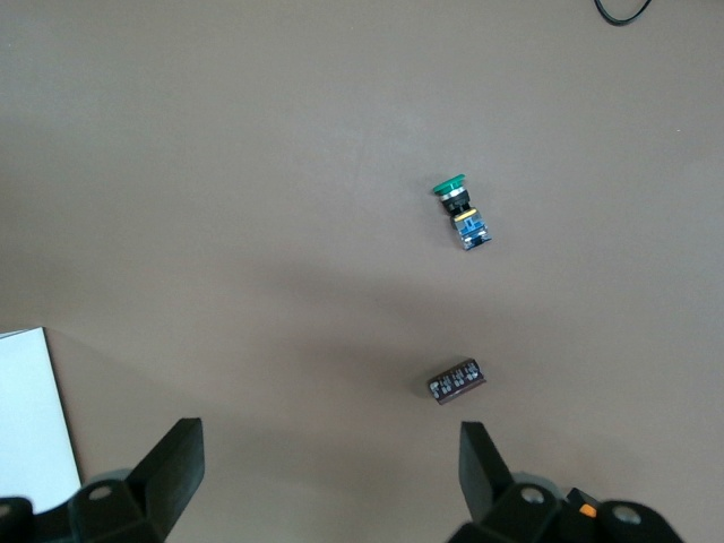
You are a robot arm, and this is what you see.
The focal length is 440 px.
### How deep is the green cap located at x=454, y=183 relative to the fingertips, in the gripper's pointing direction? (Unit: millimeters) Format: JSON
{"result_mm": 320}

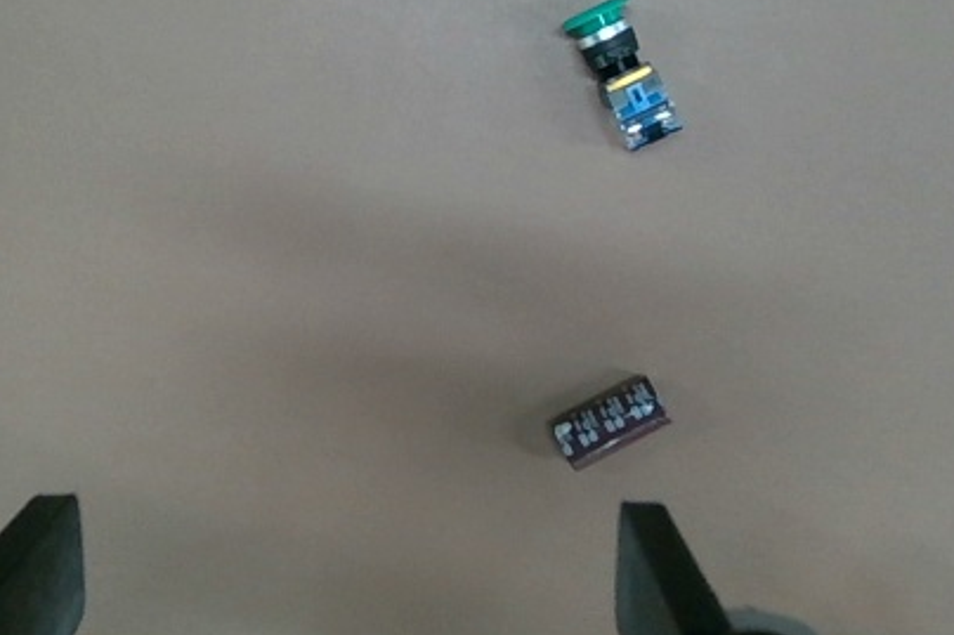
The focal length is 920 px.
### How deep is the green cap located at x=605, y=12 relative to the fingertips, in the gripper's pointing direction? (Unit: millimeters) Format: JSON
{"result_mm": 330}

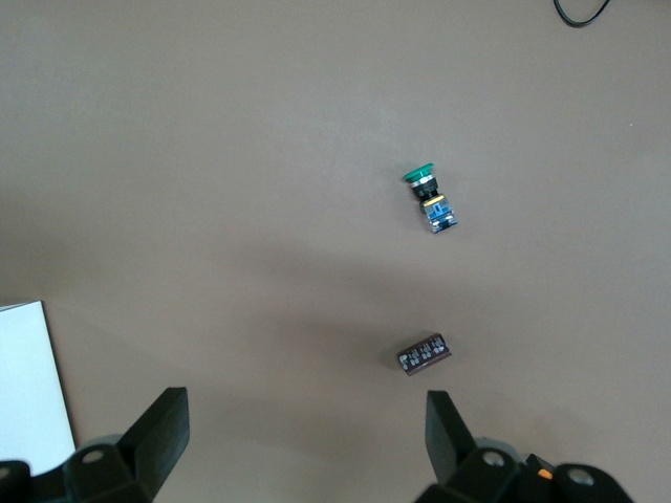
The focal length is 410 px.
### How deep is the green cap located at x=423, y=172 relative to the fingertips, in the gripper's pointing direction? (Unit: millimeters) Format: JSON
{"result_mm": 323}

